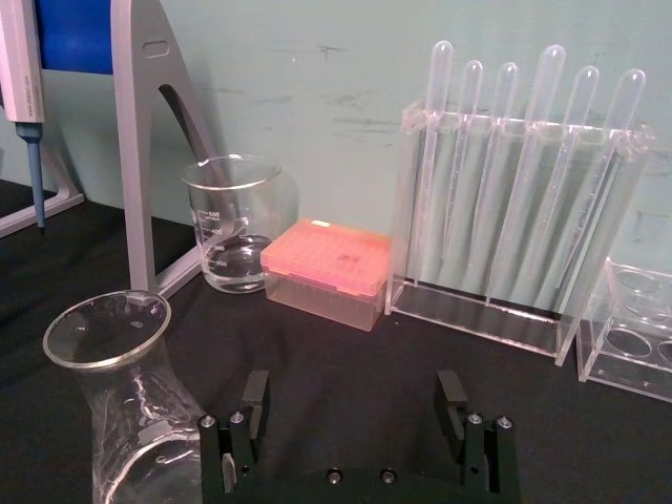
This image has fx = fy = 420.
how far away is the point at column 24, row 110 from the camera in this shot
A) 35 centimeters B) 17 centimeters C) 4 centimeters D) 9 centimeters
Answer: A
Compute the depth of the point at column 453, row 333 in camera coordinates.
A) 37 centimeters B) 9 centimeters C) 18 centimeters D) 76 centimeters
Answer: A
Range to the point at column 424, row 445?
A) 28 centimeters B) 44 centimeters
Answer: A
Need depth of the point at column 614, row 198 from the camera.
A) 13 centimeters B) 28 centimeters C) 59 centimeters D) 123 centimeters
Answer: B
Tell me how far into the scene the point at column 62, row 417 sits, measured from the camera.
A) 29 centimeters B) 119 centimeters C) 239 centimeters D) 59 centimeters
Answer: A
